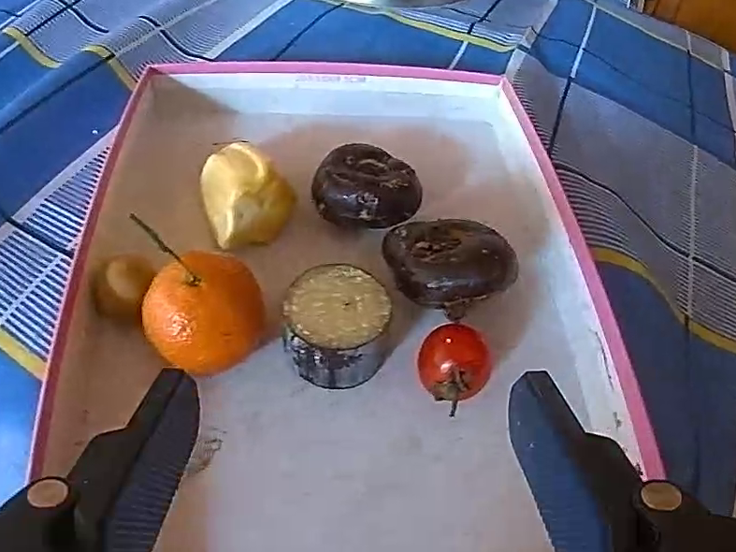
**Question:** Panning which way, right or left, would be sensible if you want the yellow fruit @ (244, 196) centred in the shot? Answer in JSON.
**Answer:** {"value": "left"}

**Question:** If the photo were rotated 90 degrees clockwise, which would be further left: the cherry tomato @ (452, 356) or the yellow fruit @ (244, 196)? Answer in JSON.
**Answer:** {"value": "the cherry tomato"}

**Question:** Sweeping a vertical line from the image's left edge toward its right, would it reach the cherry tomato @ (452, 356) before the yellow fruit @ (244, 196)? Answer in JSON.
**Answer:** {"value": "no"}

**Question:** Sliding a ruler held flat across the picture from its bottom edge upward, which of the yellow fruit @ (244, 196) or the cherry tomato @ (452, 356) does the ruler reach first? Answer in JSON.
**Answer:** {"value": "the cherry tomato"}

